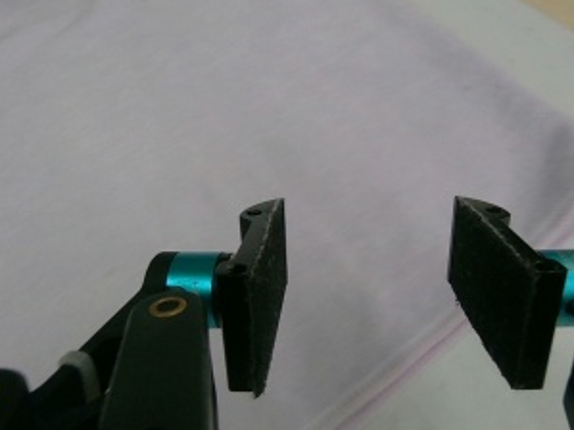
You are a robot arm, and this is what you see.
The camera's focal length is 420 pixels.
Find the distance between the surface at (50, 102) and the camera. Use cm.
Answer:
24.7 cm
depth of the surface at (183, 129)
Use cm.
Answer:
23.1 cm
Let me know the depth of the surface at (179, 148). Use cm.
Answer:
22.4 cm
